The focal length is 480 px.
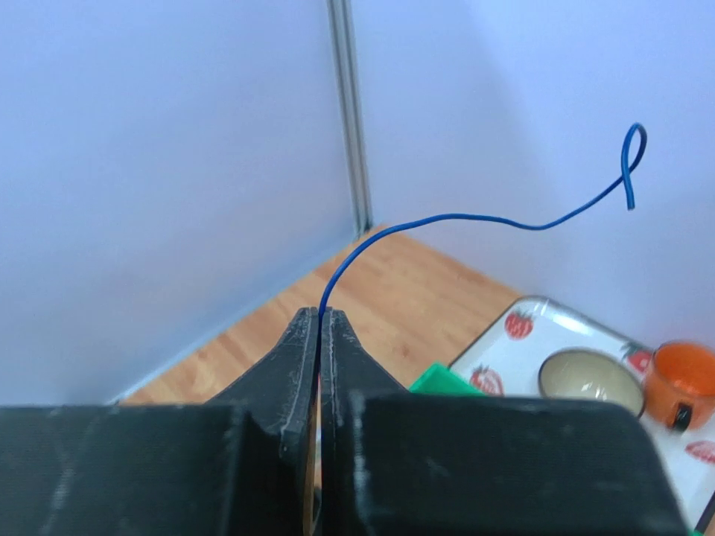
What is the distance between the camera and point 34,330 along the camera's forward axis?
70.5 centimetres

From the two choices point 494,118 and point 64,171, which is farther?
point 494,118

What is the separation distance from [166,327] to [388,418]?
920 millimetres

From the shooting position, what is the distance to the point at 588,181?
700 mm

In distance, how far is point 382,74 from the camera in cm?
86.8

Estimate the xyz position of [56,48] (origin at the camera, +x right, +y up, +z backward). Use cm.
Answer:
(-38.6, 28.3, -57.9)

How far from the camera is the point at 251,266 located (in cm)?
96.1

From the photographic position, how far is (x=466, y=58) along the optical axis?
0.73 m

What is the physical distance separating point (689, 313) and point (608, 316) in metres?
0.12

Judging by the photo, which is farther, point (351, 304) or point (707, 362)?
point (351, 304)

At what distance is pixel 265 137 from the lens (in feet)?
2.82

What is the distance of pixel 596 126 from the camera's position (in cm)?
65.2

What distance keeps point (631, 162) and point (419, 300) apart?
16.35 inches

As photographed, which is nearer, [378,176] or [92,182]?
[92,182]

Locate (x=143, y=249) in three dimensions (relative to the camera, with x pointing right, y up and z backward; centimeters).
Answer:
(-36.1, 3.2, -78.0)

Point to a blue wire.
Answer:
(474, 217)

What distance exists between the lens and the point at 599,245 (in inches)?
29.28

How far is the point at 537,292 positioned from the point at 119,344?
2.464ft
